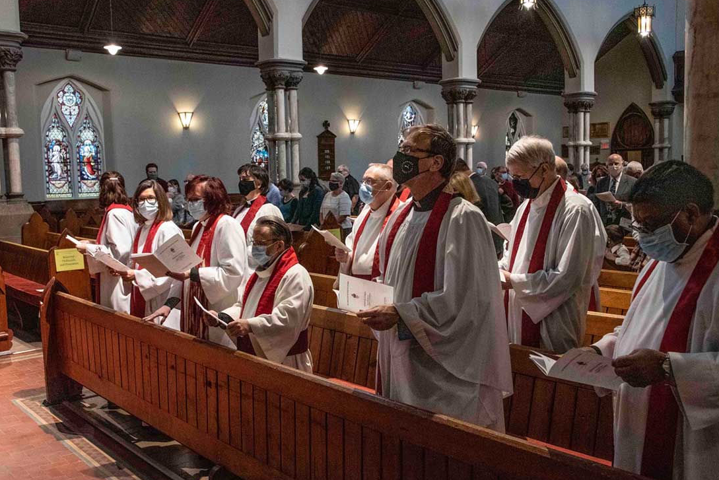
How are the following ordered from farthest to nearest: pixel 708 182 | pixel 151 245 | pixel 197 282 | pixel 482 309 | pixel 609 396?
pixel 151 245
pixel 197 282
pixel 609 396
pixel 482 309
pixel 708 182

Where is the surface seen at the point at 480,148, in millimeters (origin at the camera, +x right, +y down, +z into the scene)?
(3739, -2824, 21700)

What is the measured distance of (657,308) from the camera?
2.04 meters

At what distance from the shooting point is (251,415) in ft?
10.7

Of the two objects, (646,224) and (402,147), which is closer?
(646,224)

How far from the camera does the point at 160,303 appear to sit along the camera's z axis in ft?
15.8

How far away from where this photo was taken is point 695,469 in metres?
1.92

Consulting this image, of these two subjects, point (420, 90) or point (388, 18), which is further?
point (420, 90)

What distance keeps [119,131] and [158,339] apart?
1219 cm

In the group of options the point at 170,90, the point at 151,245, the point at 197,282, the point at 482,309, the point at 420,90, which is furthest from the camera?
the point at 420,90

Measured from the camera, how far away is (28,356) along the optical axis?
6.67 metres

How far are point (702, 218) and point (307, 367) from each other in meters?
2.20

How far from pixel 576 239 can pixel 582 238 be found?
0.03 metres

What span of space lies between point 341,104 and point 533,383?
15.6 meters

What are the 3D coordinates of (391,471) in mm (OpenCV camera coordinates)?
(114, 834, 2532)

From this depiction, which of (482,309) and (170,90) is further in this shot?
(170,90)

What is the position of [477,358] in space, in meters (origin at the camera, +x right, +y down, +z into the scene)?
(0.43, 0.43, 2.56)

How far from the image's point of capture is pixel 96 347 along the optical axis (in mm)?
4759

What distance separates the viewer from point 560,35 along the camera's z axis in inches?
629

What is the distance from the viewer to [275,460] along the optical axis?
3153mm

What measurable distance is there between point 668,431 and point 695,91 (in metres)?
3.19

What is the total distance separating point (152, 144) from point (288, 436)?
13.5 m

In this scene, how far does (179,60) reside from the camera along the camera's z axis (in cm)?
1577
